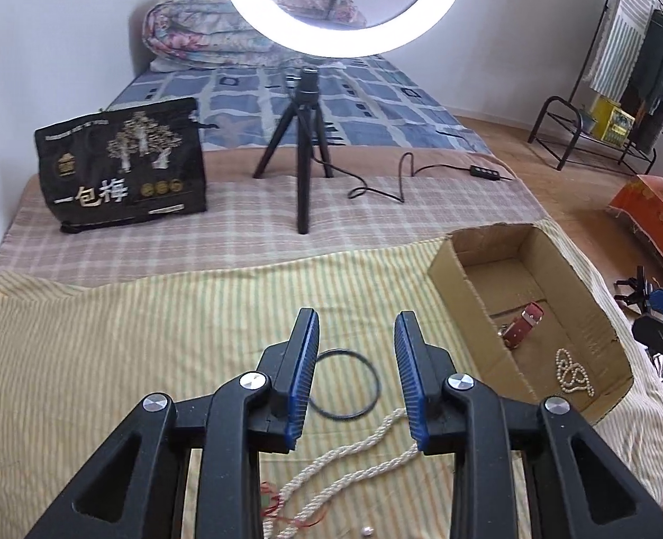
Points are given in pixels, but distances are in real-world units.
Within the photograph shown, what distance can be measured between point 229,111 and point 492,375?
0.69m

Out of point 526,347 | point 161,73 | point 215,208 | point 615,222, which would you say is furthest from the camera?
point 615,222

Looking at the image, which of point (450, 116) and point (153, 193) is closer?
point (153, 193)

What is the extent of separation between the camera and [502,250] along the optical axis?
0.40m

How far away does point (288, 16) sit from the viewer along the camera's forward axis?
0.846 ft

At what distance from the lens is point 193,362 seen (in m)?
0.28

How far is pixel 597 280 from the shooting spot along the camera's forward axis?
0.41m

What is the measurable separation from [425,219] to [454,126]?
0.49 meters

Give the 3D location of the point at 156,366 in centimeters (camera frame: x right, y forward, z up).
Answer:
(-16.3, 26.4, -9.3)

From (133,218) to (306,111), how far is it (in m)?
0.26

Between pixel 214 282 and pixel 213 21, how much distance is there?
900 mm

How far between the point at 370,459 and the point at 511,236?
324mm

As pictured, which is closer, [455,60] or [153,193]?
[153,193]

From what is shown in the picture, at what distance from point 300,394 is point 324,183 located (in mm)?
429

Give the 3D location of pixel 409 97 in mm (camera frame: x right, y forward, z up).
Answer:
(242, 907, 542)

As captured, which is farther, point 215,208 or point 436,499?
point 215,208

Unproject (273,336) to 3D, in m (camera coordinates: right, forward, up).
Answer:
(-0.056, 0.307, -0.065)

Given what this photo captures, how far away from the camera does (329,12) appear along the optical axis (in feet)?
0.88

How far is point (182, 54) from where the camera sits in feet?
2.59

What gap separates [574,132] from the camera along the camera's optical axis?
133.4 cm

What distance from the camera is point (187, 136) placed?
0.34m

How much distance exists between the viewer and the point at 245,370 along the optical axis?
0.920 feet

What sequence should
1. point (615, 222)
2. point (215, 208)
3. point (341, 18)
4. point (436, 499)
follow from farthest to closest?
point (615, 222) > point (215, 208) > point (341, 18) > point (436, 499)
